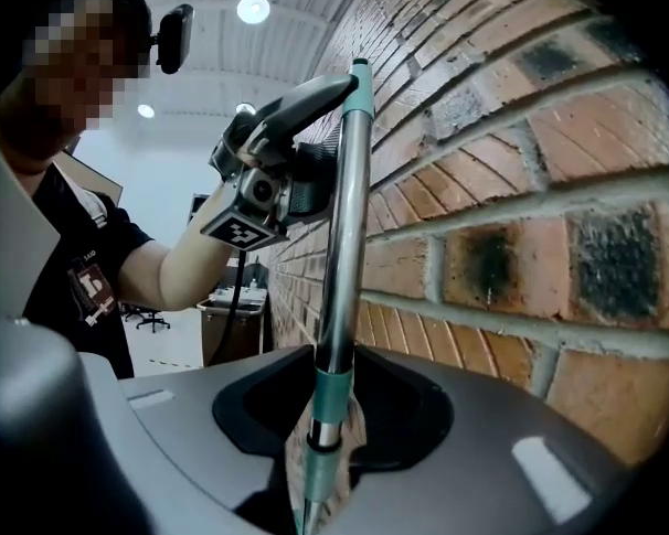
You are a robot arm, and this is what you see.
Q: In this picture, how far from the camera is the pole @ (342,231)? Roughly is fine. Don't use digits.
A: Ten centimetres.
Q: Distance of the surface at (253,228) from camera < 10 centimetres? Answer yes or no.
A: No.
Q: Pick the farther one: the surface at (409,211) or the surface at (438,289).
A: The surface at (409,211).
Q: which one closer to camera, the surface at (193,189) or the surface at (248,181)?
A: The surface at (248,181).
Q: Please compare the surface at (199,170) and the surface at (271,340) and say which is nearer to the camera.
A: The surface at (271,340).
